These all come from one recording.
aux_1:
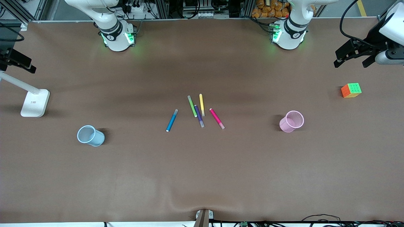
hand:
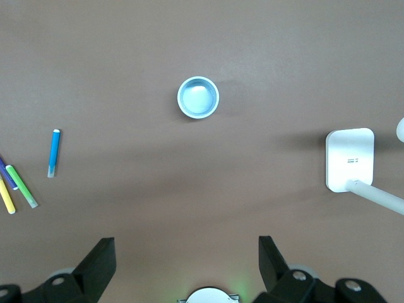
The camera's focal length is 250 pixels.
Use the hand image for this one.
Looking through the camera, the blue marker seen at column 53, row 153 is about 63.8 cm away.
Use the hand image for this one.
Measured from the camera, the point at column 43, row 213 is 68.7 cm away.
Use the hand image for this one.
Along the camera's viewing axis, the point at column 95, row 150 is 65.0 cm out.
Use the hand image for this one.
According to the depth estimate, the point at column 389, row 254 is 69.5 cm from the camera.
